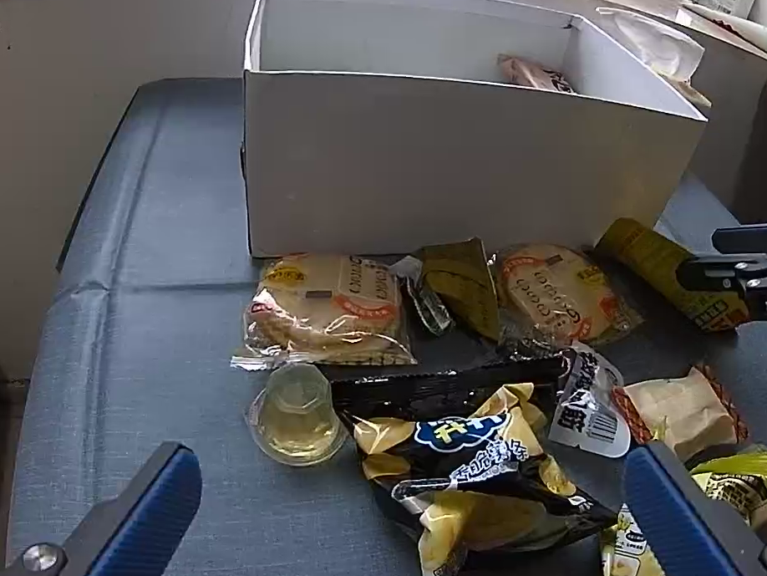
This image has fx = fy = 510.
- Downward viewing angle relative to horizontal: 46°
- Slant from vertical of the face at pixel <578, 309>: 85°
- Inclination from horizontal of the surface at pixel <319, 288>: 9°
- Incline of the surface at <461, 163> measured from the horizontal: 89°
